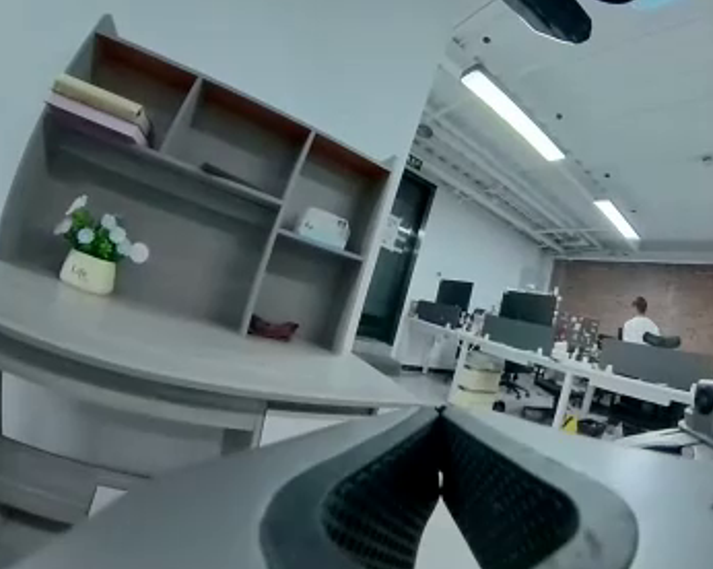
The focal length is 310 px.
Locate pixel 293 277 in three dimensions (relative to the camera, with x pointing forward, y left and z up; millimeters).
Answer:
(929, 185, 20)

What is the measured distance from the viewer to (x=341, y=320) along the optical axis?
3.018 feet

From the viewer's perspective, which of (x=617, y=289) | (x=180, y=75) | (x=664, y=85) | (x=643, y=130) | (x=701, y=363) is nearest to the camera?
(x=180, y=75)

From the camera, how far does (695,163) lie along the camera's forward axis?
1715 millimetres

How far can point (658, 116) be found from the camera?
154.8cm

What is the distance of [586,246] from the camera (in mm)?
4141

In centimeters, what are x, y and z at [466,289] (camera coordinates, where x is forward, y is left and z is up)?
(336.4, -124.2, -7.0)

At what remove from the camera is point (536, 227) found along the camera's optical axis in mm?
4306

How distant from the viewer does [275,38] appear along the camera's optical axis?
0.814 meters

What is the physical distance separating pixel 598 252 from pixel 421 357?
11.174 feet

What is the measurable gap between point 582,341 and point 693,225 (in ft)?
9.288

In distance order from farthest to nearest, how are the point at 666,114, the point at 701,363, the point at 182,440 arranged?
the point at 666,114 > the point at 701,363 > the point at 182,440

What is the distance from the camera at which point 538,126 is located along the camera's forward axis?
1.922 meters

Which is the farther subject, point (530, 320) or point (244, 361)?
point (530, 320)

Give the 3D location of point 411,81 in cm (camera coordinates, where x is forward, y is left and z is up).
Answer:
(101.7, -17.7, 76.6)

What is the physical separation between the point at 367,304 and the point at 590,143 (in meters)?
3.195

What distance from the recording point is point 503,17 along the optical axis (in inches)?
59.01

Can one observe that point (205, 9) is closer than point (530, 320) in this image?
Yes

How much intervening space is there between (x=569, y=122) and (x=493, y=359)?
8.267 ft

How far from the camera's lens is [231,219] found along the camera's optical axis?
841 mm

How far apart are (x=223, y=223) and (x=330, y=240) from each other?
29.5 cm

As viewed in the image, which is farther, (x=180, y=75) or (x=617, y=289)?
(x=617, y=289)

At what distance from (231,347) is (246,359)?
0.242 ft
